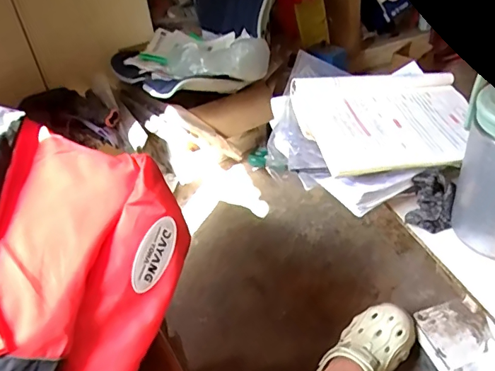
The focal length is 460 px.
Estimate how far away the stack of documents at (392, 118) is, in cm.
72.7
